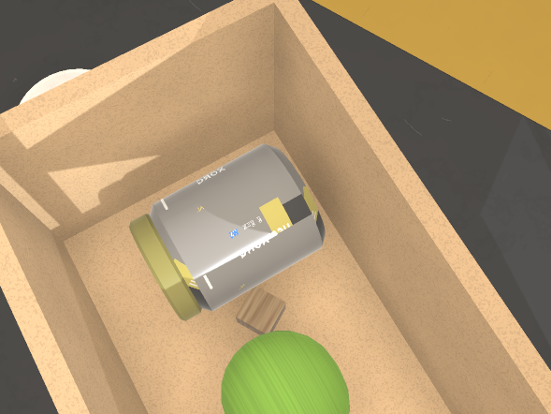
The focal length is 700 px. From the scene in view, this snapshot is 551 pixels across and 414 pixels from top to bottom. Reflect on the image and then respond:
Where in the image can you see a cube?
(260, 311)

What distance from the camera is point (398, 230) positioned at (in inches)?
14.93

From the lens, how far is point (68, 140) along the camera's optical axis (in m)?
0.390

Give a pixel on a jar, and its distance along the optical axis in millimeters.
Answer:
[229,231], 426 millimeters

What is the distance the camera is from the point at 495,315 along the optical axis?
12.82 inches

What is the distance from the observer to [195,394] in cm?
47.6

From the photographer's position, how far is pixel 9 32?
0.566m

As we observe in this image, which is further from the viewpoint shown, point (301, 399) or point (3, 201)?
point (301, 399)

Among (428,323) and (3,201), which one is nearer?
(3,201)

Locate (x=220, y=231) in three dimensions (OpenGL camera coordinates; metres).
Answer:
(-0.033, -0.015, -0.426)

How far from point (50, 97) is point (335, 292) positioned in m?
0.240

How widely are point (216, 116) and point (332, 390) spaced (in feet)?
0.618

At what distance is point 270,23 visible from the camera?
1.297 ft

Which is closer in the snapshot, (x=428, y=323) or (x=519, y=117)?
(x=428, y=323)

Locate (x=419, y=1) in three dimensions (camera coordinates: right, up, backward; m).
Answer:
(0.310, 0.442, -1.508)

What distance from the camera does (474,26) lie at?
58.60 inches

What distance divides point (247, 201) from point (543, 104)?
46.03 inches

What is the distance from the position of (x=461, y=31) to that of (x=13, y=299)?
1.333 m

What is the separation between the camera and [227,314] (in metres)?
0.493
